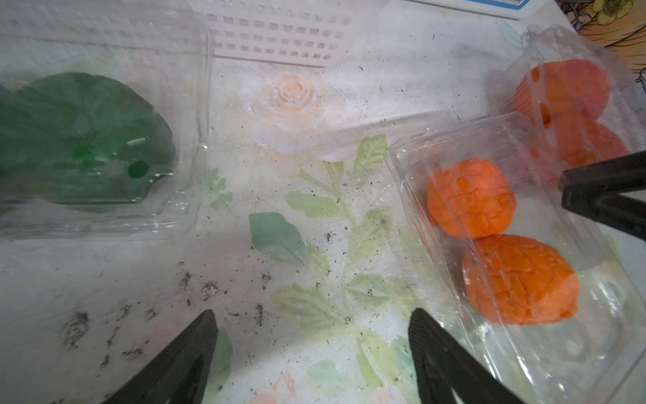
> Before grasping the container @ [566, 361], what lateral and vertical alignment move is needed? Round it.
22 centimeters to the right and 12 centimeters down in the gripper frame.
> Give the end-effector-frame move to the white perforated basket @ [288, 31], all three parts. Round it.
Move the gripper 2 centimeters to the left, 11 centimeters up and 14 centimeters forward.
> Along the gripper's pointing direction, would the orange fruit @ [532, 281] lie beyond a 3 centimeters advance?
Yes.
> If the hand keeps moving straight where it points, how far until the fingertips are level with the container @ [566, 361]? Round it.
Roughly 5 centimeters.
